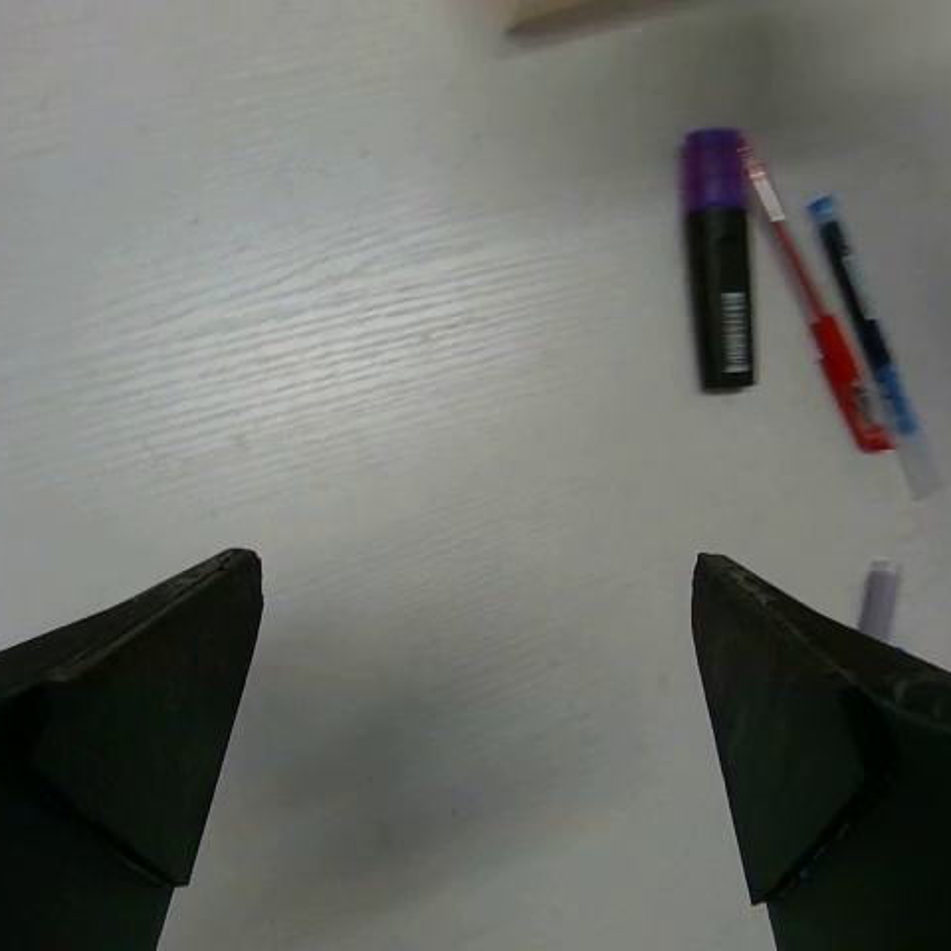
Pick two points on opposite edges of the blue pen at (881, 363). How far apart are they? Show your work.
Real size ≈ 14.1 cm
Endpoints: (821, 198), (928, 492)
Size in the image = √((928 − 821)² + (492 − 198)²) = 313 px
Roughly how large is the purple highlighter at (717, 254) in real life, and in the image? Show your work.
Real size ≈ 10.6 cm
Endpoints: (711, 129), (725, 390)
Size in the image = √((725 − 711)² + (390 − 129)²) = 261 px
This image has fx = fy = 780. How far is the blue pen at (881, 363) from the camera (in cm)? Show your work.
Distance from the camera = focal length × real size ÷ size in the image = 780 × 14.1 ÷ 313 = 35.1 cm
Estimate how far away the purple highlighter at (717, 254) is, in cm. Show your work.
Distance from the camera = focal length × real size ÷ size in the image = 780 × 10.6 ÷ 261 = 31.7 cm
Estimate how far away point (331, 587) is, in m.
0.288
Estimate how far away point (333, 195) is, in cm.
29.0
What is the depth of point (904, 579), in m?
0.351
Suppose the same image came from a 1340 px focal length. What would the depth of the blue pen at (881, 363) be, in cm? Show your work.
Distance from the camera = focal length × real size ÷ size in the image = 1340 × 14.1 ÷ 313 = 60.4 cm
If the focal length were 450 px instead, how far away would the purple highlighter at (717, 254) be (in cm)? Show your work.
Distance from the camera = focal length × real size ÷ size in the image = 450 × 10.6 ÷ 261 = 18.3 cm
